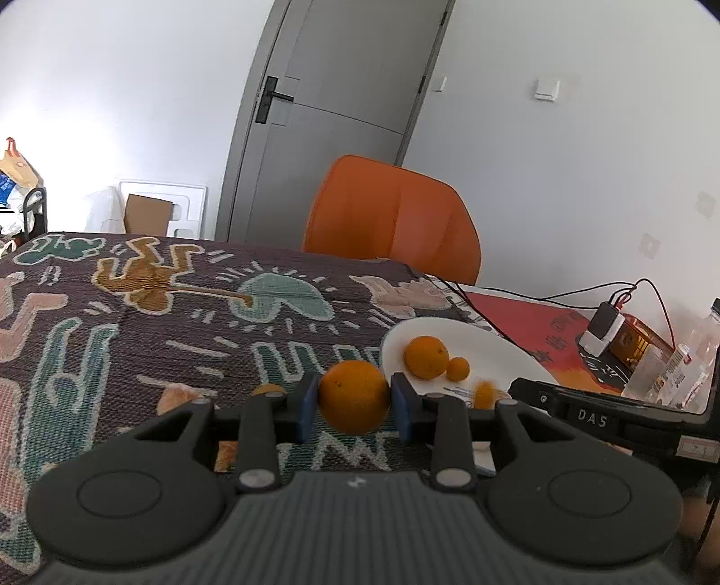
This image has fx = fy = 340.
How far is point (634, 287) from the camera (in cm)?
51.4
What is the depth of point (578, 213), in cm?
80.0
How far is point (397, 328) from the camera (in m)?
0.314
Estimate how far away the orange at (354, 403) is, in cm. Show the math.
Physical size ~ 3.1 cm
Edges: (354, 360), (354, 434)
Size in pixels = 434 - 360 = 74 px
Distance = focal length * physical size / size in pixels = 340 * 3.1 / 74 = 14.2 cm
